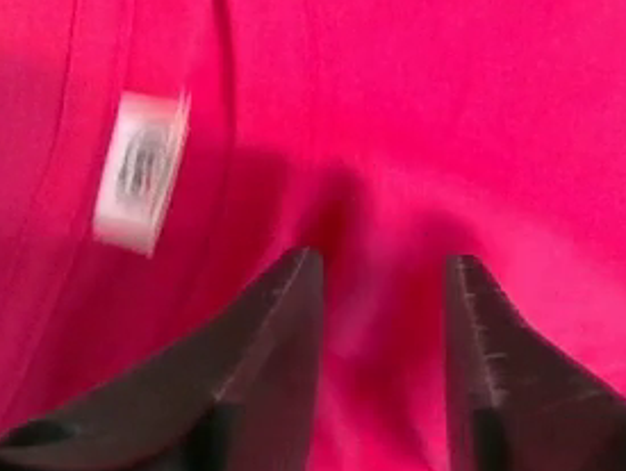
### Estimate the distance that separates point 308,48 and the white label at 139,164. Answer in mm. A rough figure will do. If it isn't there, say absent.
I'd say 45 millimetres.

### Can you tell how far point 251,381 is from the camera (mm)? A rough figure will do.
Close to 94 millimetres.

